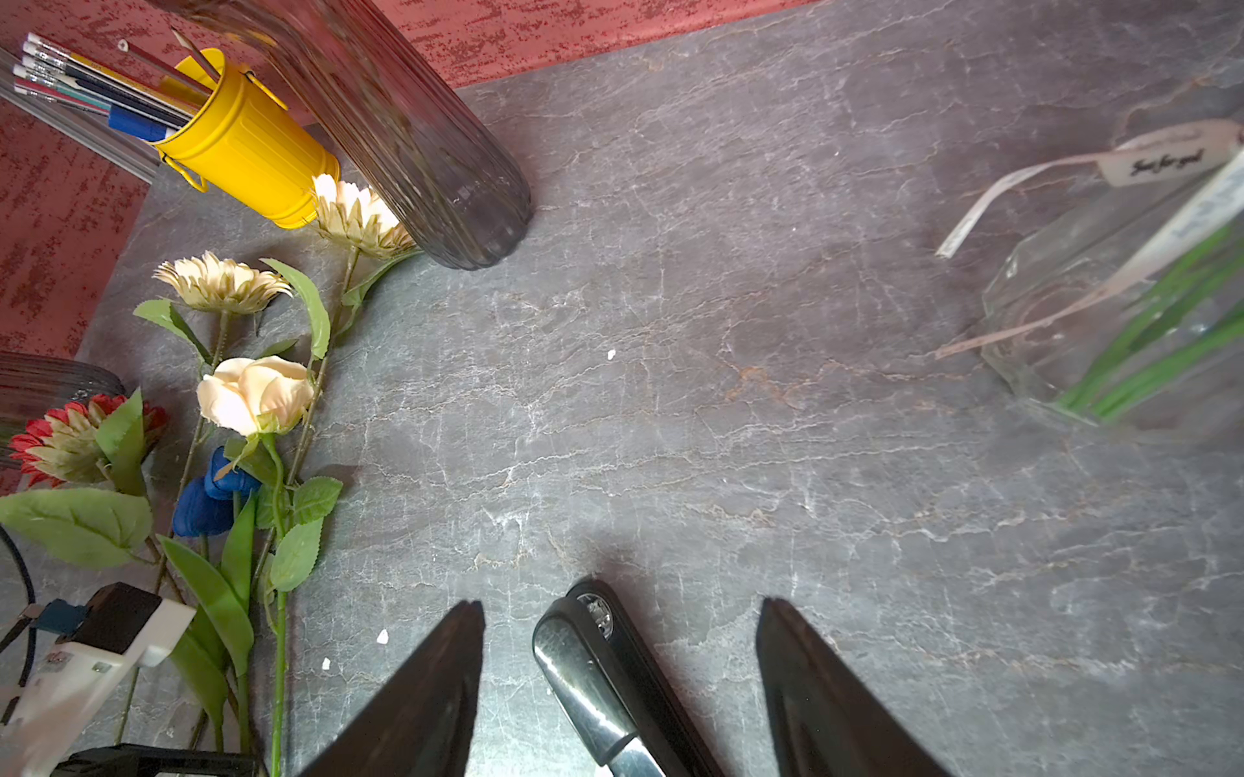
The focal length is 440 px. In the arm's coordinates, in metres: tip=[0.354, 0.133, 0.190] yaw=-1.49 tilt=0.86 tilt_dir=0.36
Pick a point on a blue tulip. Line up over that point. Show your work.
Blue tulip: at (203, 510)
Spot straight below the gripper: (707, 583)
Offset right in the picture ≈ -0.394 m
Offset up in the picture ≈ 0.041 m
Picture right, in the arm's axes = (cos(yaw), sin(yaw)) = (cos(-1.49), sin(-1.49)) = (0.081, -0.997)
Picture up, in the arm's axes = (-sin(yaw), cos(yaw)) = (0.997, 0.081)
Move = offset right × picture right + offset up × picture up = -0.394 × (0.081, -0.997) + 0.041 × (0.997, 0.081) = (0.009, 0.396) m
New position = tip + move = (0.354, 0.133) + (0.009, 0.396) = (0.363, 0.529) m
Distance to move = √(0.009² + 0.396²) = 0.396 m
Lined up before the move (within 0.02 m)? 0.396 ≥ 0.02, so no
